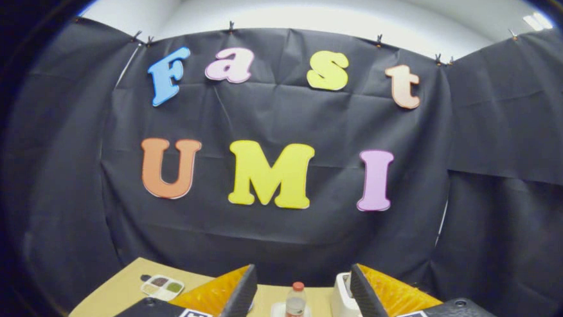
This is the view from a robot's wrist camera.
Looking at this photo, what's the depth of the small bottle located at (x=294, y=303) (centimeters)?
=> 42.8 centimeters
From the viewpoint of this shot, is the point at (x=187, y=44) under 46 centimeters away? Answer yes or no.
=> no
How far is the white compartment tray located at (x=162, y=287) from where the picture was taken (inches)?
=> 21.9 inches
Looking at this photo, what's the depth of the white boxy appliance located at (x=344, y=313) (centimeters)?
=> 39.8 centimeters
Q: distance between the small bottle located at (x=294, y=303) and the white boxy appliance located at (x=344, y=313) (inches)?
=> 5.9 inches
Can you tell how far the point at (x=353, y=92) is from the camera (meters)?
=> 0.855 meters
